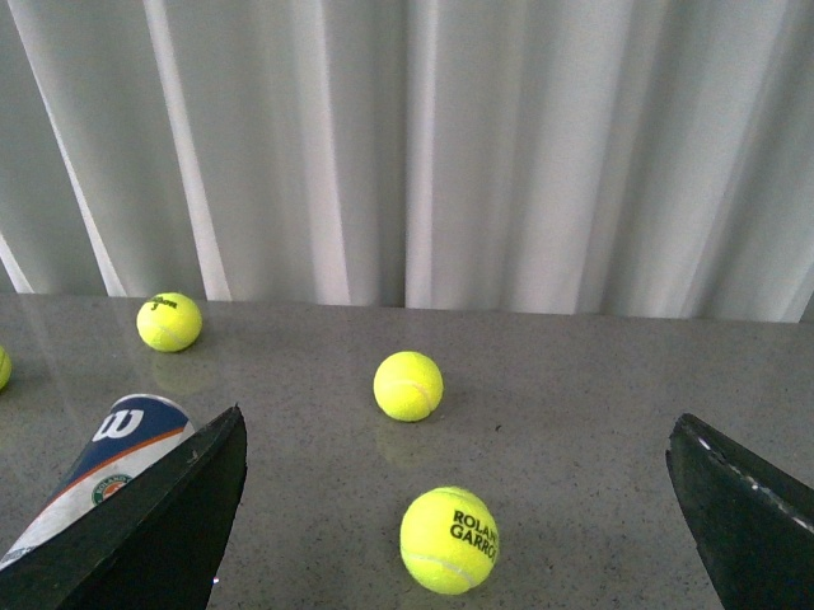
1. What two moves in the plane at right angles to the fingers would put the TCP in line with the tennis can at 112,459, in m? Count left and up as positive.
+0.217, -0.199
